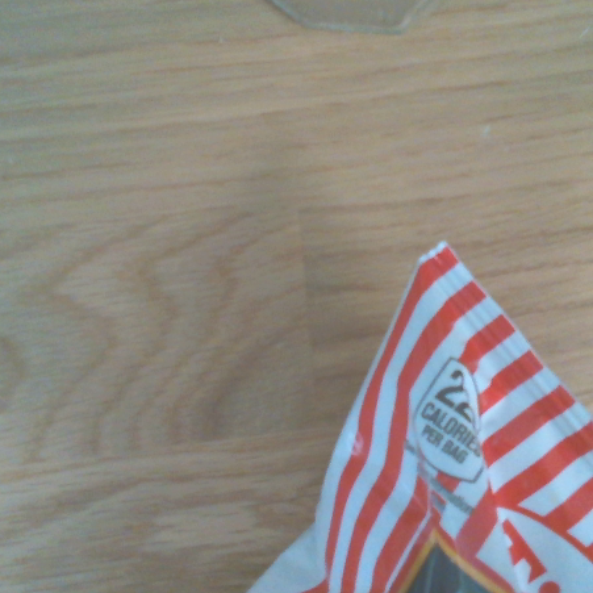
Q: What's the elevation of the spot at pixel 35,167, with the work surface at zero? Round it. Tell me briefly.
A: It's 0 inches up.
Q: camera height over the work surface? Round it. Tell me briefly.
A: The camera is at 7 inches.
